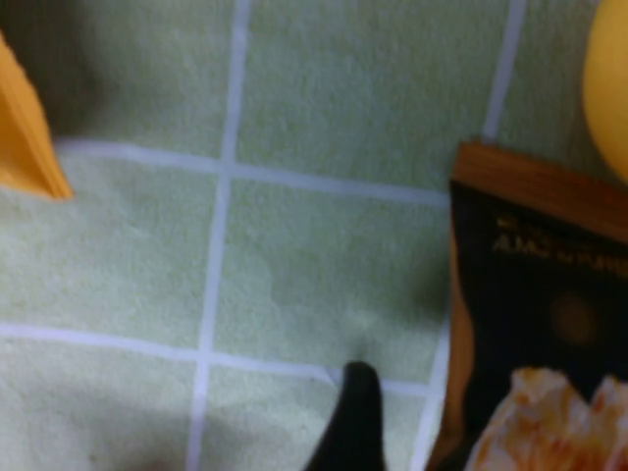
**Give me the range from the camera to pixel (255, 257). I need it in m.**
0.117 meters

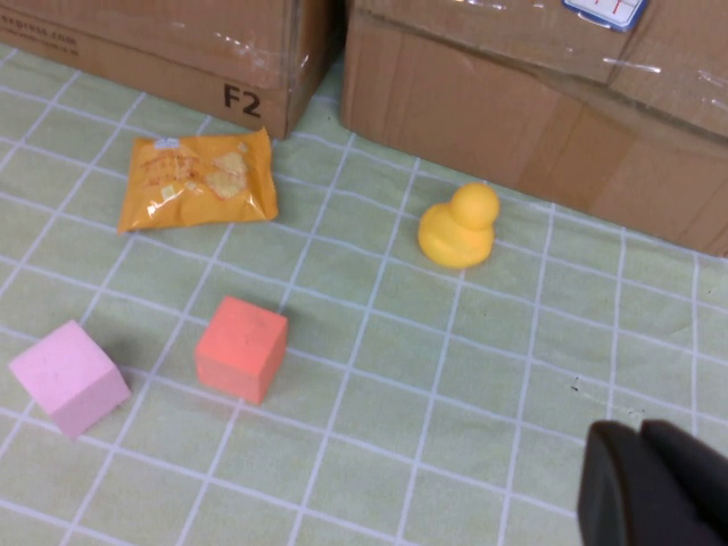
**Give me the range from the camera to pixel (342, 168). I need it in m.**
0.460 meters

